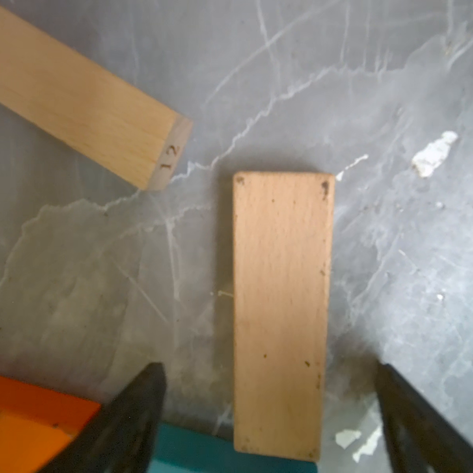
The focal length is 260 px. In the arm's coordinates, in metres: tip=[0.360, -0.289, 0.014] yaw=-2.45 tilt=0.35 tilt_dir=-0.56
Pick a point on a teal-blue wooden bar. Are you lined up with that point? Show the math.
Teal-blue wooden bar: pixel (187, 450)
Going straight down, the gripper lands at: (264, 379)
Error right in the image ≈ -0.029 m
Error up in the image ≈ -0.028 m
Image right, in the arm's axes = (cos(yaw), sin(yaw)) = (cos(-2.45), sin(-2.45)) = (-0.770, -0.638)
Image up, in the arm's axes = (-sin(yaw), cos(yaw)) = (0.638, -0.770)
Move = error right × image right + error up × image up = -0.029 × (-0.770, -0.638) + (-0.028) × (0.638, -0.770) = (0.004, 0.040) m
Goal = tip + move = (0.360, -0.289) + (0.004, 0.040) = (0.364, -0.249) m
Distance to move = √(0.004² + 0.040²) = 0.040 m
Lined up (within 0.02 m)? 0.040 ≥ 0.02, so no
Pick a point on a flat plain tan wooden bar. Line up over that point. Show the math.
Flat plain tan wooden bar: pixel (282, 316)
Going straight down, the gripper lands at: (264, 379)
Error right in the image ≈ 0.006 m
Error up in the image ≈ 0.026 m
Image right, in the arm's axes = (cos(yaw), sin(yaw)) = (cos(-2.45), sin(-2.45)) = (-0.770, -0.638)
Image up, in the arm's axes = (-sin(yaw), cos(yaw)) = (0.638, -0.770)
Move = error right × image right + error up × image up = 0.006 × (-0.770, -0.638) + 0.026 × (0.638, -0.770) = (0.012, -0.024) m
Goal = tip + move = (0.360, -0.289) + (0.012, -0.024) = (0.372, -0.313) m
Distance to move = √(0.012² + (-0.024)²) = 0.027 m
Lined up to begin with (within 0.02 m)? 0.027 ≥ 0.02, so no
